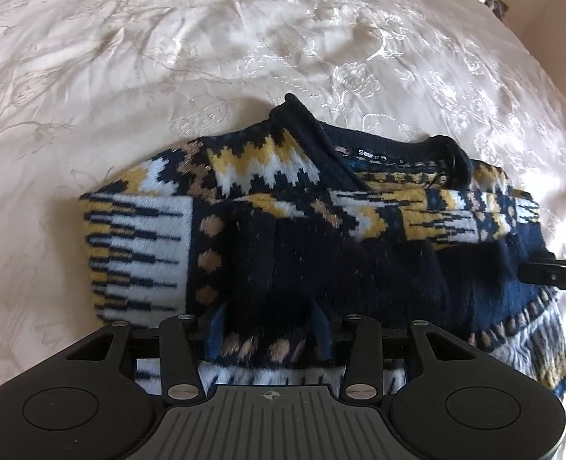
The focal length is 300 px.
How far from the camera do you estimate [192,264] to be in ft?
0.487

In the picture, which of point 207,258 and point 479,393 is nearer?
point 479,393

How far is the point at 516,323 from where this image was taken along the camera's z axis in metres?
0.202

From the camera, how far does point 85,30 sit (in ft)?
0.758

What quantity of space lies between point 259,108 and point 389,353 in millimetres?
201

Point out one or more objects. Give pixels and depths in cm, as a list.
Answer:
- sweater (274, 223): 16.6 cm
- bedspread (153, 45): 23.6 cm

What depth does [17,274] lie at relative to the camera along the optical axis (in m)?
0.131

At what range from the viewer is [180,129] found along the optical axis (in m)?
0.201

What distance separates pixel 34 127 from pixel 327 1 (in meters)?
0.439

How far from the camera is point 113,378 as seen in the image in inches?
2.29

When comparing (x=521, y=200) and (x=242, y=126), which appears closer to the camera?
(x=242, y=126)

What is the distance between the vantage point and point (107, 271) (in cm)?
13.3

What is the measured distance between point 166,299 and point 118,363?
76 mm

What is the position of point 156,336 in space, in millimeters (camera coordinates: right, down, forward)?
(-41, 34, 87)

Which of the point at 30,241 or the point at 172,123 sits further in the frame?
the point at 172,123

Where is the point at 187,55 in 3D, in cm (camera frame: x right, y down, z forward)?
(-8.8, -16.3, 23.9)

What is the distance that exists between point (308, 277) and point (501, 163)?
315mm

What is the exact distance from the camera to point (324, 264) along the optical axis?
0.167 m
